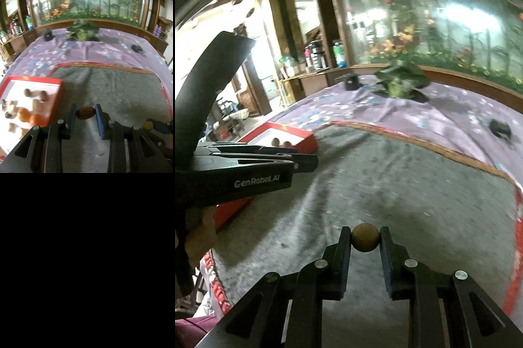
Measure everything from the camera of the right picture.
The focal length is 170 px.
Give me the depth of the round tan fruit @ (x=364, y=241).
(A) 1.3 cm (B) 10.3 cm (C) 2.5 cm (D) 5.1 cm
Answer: B
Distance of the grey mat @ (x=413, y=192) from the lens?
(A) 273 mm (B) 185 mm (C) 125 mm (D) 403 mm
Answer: B
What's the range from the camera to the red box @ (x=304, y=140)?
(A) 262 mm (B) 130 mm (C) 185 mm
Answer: A
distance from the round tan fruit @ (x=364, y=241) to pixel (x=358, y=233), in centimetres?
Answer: 0.7 cm
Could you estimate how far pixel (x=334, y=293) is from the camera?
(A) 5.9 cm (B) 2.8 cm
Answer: A
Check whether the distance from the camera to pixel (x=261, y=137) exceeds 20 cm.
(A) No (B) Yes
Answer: B
